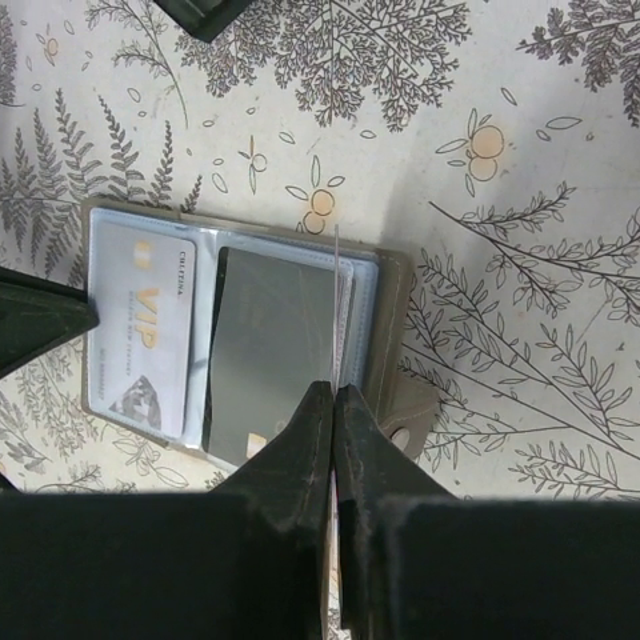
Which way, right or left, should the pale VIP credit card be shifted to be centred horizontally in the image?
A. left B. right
B

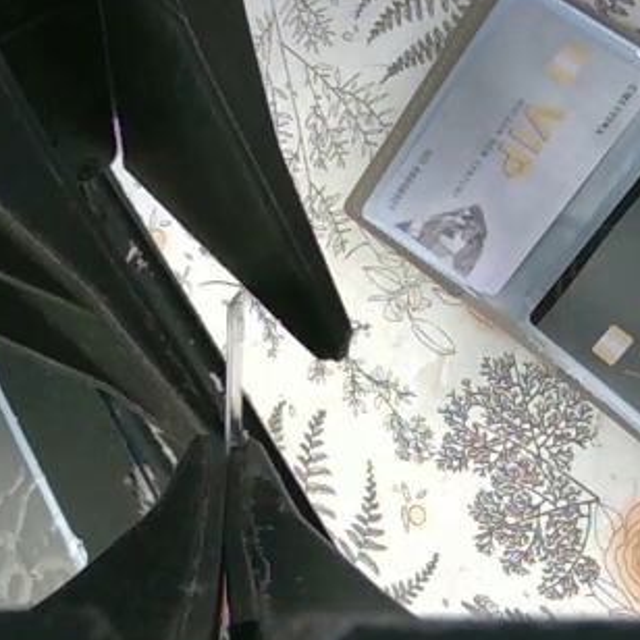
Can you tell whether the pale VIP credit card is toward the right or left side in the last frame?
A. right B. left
A

